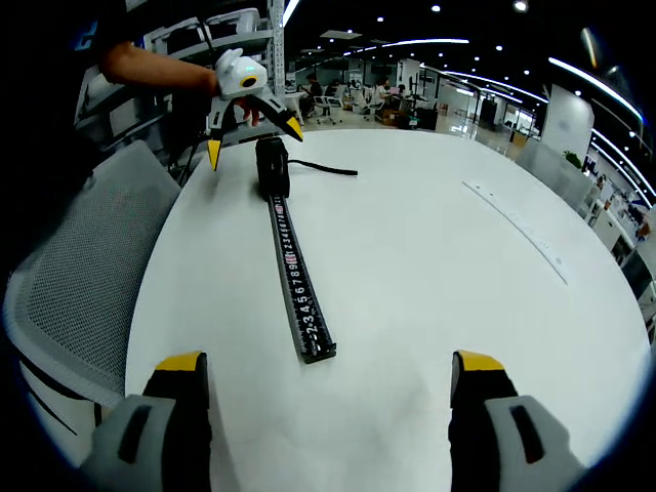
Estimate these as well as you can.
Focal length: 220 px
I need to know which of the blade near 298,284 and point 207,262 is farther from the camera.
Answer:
point 207,262
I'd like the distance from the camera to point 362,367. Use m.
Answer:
around 0.148m
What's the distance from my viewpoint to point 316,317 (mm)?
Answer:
around 164mm
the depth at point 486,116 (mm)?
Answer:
around 3860mm
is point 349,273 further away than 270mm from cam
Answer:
no
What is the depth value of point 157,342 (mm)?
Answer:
around 146mm
